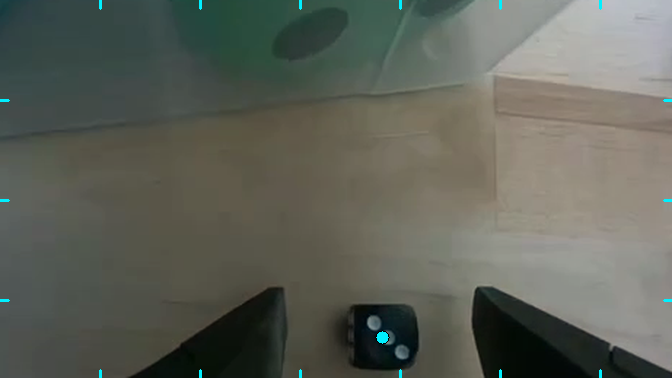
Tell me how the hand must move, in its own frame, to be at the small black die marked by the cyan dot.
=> Left by 0.1cm, down by 0.4cm, back by 0.8cm.
